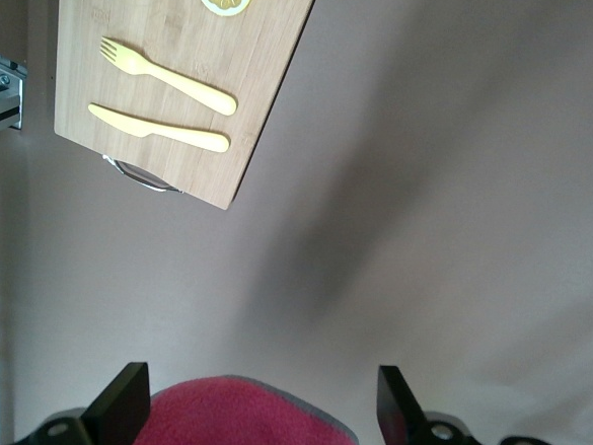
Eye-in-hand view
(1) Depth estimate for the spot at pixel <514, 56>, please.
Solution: Approx. 38.0 cm.
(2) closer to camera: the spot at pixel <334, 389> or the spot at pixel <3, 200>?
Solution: The spot at pixel <3, 200>.
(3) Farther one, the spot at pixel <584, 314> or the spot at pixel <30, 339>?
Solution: The spot at pixel <30, 339>.
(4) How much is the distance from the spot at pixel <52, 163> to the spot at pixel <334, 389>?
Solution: Approx. 57.7 cm.
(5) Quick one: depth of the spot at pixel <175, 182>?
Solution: Approx. 50.2 cm.
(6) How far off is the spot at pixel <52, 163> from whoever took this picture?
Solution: Approx. 53.0 cm.
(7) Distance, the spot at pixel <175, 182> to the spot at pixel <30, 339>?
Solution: Approx. 54.1 cm.
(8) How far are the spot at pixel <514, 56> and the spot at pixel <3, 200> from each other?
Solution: Approx. 69.2 cm.
